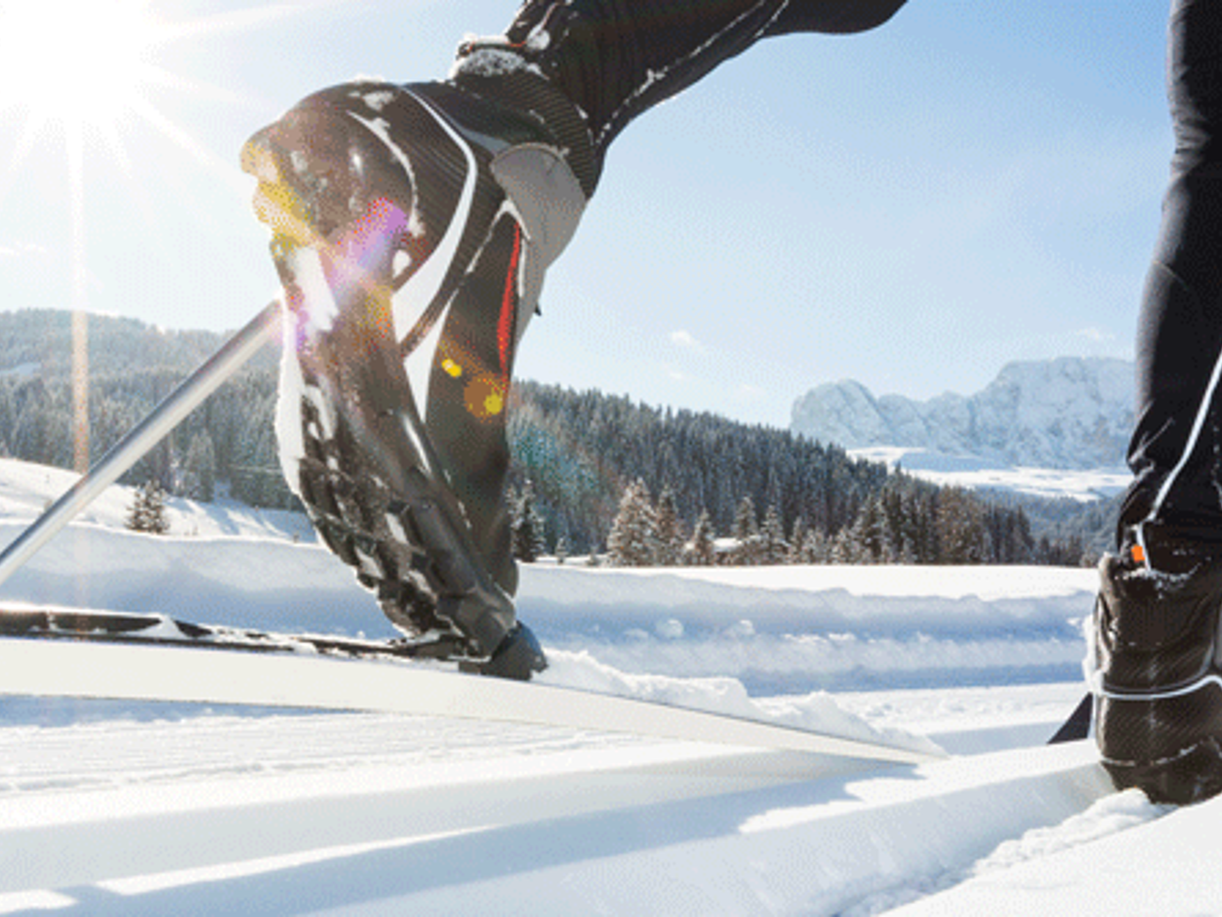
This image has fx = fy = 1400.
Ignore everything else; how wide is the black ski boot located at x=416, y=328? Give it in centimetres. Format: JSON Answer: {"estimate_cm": 11.2}
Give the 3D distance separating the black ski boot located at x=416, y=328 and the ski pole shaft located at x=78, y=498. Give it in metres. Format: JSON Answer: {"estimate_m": 0.323}
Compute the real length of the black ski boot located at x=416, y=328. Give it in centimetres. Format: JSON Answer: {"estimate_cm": 25.7}
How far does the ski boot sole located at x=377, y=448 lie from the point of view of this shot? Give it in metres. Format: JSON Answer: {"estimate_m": 0.632}
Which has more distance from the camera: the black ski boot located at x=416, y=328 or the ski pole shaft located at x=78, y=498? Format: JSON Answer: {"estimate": "ski pole shaft"}
